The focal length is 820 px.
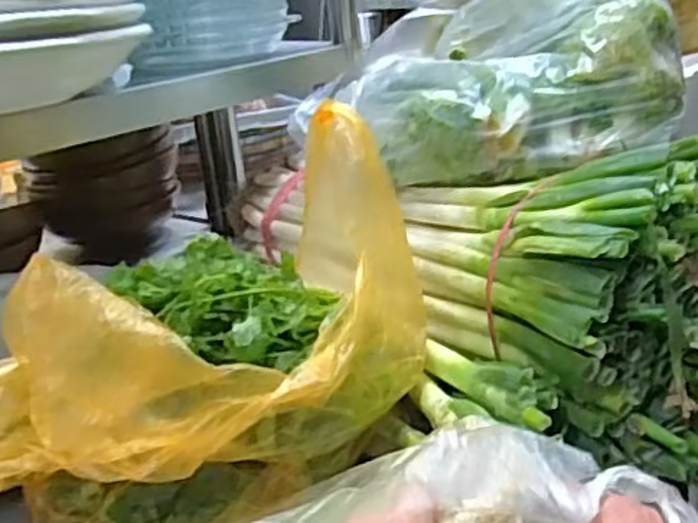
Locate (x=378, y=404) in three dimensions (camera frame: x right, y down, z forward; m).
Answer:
(0.023, 0.106, 0.619)

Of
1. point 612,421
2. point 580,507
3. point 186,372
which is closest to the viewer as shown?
point 580,507

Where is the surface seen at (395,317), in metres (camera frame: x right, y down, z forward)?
(0.039, 0.046, 0.679)

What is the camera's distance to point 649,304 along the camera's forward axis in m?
0.590

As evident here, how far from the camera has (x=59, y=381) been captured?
55.8 centimetres

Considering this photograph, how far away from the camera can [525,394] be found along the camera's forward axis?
601mm

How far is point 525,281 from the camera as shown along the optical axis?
65.7cm

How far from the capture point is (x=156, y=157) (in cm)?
137.1

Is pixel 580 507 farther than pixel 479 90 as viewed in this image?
No

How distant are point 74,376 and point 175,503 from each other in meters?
0.130

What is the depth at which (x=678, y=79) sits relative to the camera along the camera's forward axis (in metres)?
0.775

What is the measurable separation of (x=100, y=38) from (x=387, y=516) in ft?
1.979

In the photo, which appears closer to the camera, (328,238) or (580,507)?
(580,507)

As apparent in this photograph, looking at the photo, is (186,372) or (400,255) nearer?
(186,372)

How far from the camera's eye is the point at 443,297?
76.6cm

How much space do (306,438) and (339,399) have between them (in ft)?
0.133

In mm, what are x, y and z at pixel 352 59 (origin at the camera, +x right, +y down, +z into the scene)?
(6, -270, 1093)

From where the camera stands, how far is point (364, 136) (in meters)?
0.673

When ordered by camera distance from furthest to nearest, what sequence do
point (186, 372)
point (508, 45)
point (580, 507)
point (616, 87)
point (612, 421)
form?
point (508, 45) > point (616, 87) > point (612, 421) > point (186, 372) > point (580, 507)

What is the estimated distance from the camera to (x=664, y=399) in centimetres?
62.6

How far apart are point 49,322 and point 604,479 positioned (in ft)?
1.190

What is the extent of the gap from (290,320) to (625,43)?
1.379 ft

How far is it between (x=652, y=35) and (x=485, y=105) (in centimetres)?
18.1
